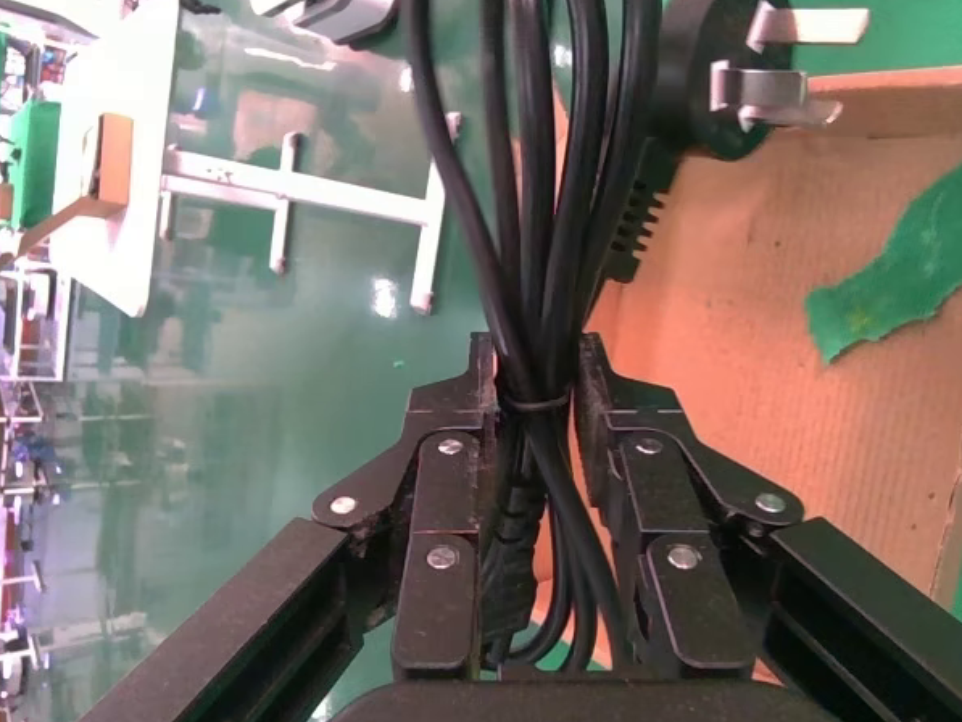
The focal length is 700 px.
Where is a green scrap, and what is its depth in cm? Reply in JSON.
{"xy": [903, 265], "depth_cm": 26.6}
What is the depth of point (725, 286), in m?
0.321
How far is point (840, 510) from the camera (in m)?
0.283
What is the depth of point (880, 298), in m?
0.272
